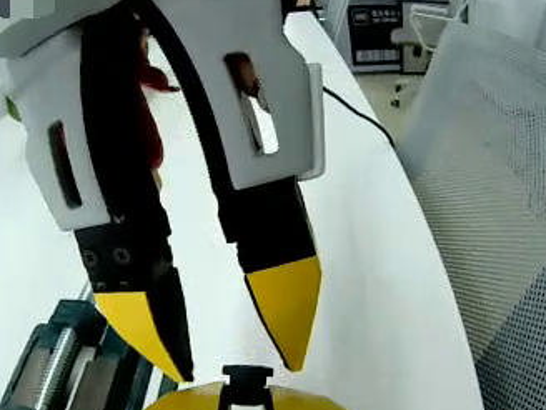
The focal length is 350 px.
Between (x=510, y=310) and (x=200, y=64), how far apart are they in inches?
9.21

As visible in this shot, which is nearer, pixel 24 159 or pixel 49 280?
pixel 49 280

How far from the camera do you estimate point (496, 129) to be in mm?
239

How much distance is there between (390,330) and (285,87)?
178 mm

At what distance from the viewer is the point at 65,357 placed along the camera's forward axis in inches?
6.73

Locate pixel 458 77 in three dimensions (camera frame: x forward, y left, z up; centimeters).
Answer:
(28.8, -17.8, 12.4)

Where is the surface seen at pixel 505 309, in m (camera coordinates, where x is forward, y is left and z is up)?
(0.195, -0.161, -0.066)

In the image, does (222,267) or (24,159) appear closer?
(222,267)

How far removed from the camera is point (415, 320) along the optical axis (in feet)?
0.68

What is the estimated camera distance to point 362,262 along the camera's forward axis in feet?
0.83

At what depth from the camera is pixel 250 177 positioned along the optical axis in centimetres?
8.7

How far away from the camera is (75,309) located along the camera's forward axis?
19.0cm

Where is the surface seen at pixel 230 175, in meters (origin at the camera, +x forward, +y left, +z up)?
(0.087, 0.010, 0.007)

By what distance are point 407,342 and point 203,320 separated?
135 mm

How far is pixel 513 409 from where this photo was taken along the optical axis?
0.15 metres

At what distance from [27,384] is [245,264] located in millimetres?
189

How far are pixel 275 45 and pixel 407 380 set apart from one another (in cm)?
18.5

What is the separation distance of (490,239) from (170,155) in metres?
0.37

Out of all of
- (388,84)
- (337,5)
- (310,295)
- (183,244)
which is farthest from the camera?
(388,84)

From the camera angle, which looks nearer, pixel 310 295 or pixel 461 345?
pixel 310 295

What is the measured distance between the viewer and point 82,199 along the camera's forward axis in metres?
0.09

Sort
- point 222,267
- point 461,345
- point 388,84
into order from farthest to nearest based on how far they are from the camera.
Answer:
point 388,84, point 222,267, point 461,345

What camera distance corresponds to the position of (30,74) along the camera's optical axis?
81mm
